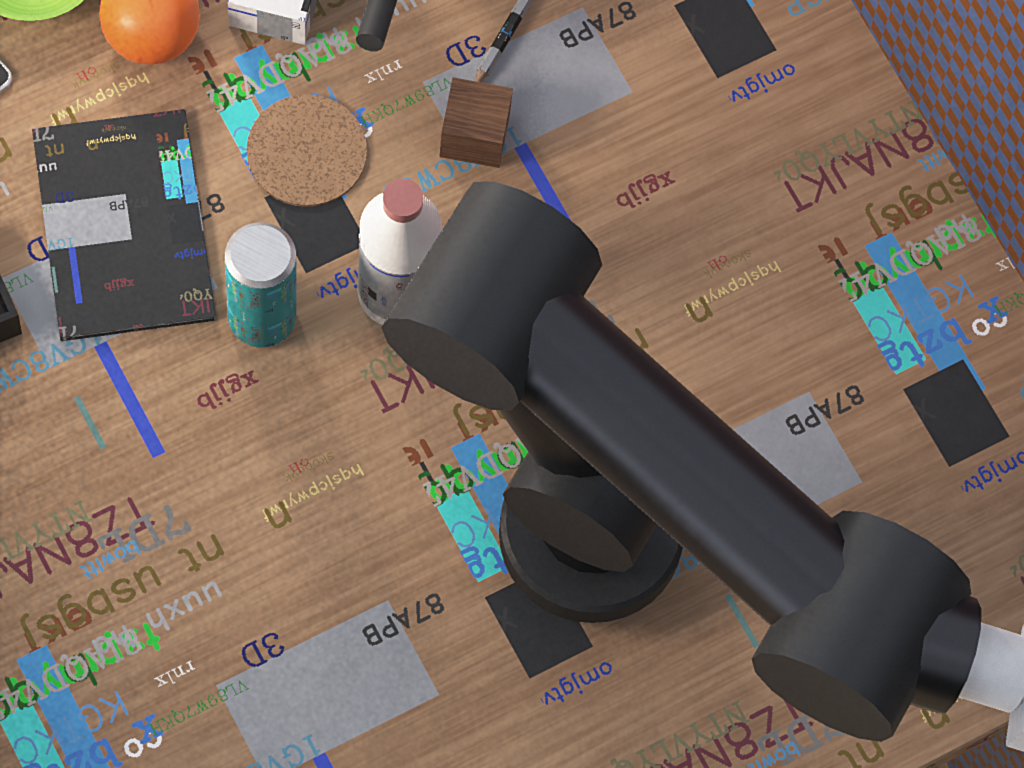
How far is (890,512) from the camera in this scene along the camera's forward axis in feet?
10.074

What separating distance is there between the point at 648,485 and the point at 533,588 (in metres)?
0.342

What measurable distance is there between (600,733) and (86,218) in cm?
57.0

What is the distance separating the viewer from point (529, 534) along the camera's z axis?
9.885 ft

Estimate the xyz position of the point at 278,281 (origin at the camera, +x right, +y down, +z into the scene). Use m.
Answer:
(-0.174, -0.076, 2.970)

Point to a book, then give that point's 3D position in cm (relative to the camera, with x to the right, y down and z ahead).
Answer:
(123, 225), at (-30.3, -12.4, 311.0)

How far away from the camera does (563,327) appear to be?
8.796 ft

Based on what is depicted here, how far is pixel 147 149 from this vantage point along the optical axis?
3.133 metres

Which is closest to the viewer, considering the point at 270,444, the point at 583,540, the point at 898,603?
the point at 898,603

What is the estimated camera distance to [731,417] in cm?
309.1

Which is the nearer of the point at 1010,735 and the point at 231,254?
the point at 1010,735

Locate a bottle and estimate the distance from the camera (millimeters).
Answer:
[393, 244], 2965 millimeters

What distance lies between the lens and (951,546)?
120.61 inches

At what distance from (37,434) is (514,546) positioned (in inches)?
14.89

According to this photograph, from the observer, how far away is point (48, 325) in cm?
308.9

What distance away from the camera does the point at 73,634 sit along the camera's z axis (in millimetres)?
3005

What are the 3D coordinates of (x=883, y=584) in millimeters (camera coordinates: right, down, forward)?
(247, 134, 2657)

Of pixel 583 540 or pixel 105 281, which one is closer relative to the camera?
pixel 583 540

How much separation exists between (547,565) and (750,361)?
244 millimetres
